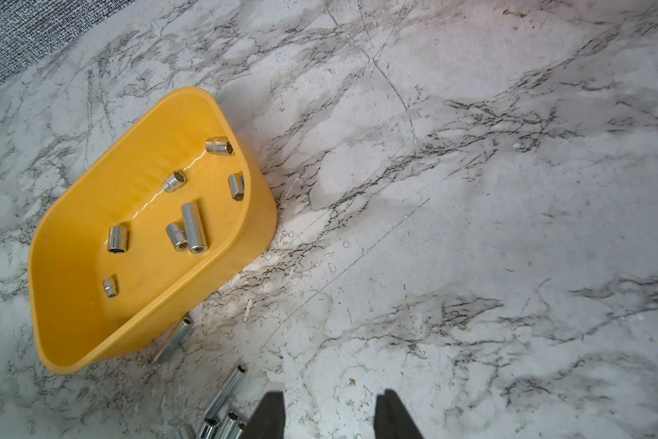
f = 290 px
- For the hex-mouthed chrome steel socket at (177,235) to be kept by the crop, which half of the frame should be trimmed off, right or left?
A: left B: right
- B
- Suppose a robot labels objects in order along a horizontal pass, and the stubby chrome socket at (119,233) gets an earlier label than the long socket at (238,370). Did it start at the right or left?
A: right B: left
- B
- If I drag the long socket at (238,370) straight away from the stubby chrome socket at (119,233), which way does it move in the image, left or right?
A: left B: right
- B
- Treating the picture as a map oriented with north at the top, which is further south: the long socket at (238,370) or the hex-mouthed chrome steel socket at (177,235)?
A: the long socket B: the hex-mouthed chrome steel socket
- A
